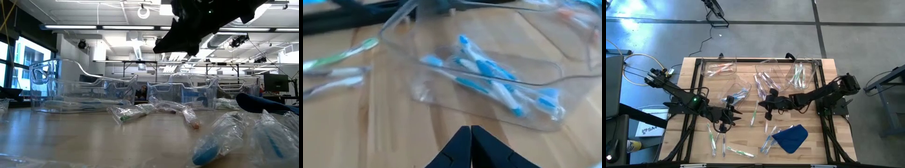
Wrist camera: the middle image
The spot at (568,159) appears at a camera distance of 9.1in.
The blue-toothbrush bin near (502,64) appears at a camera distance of 14.1in.
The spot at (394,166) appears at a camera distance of 9.4in.
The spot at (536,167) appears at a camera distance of 2.4in.
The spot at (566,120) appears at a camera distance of 10.7in.
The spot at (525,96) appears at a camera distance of 11.5in.
